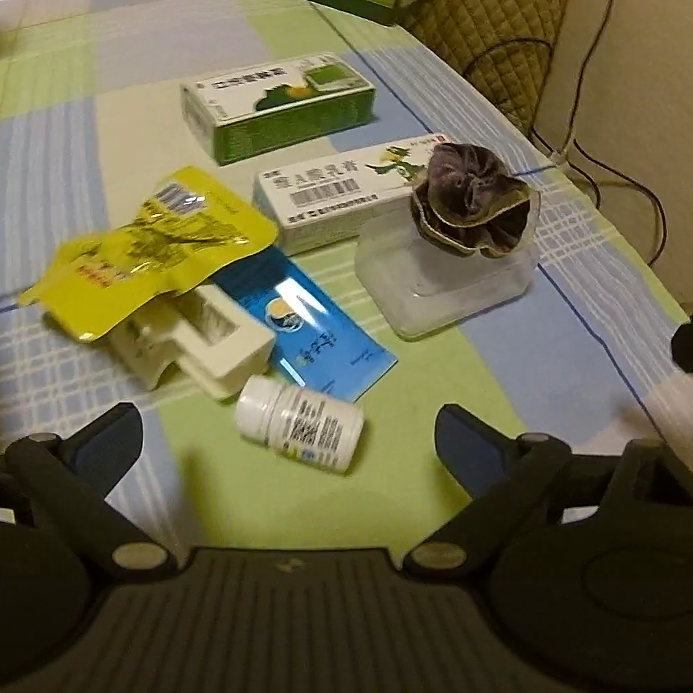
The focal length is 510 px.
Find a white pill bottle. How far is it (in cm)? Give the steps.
Position in the image: (300, 424)
Edge pixels: (235, 403), (358, 444)
Apparent span = sqrt((358 - 235)**2 + (444 - 403)**2) = 130 px
Real span ~ 4.9 cm
Depth = focal length * real span / apparent span = 510 * 4.9 / 130 = 19.2 cm
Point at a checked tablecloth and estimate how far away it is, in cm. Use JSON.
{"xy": [43, 78], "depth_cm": 35.9}
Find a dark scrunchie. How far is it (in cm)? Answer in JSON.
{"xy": [471, 208], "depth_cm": 21.7}
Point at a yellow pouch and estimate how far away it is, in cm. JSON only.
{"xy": [149, 253], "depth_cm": 20.9}
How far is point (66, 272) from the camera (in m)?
0.195
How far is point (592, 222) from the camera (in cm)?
31.0
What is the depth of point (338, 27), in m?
0.442
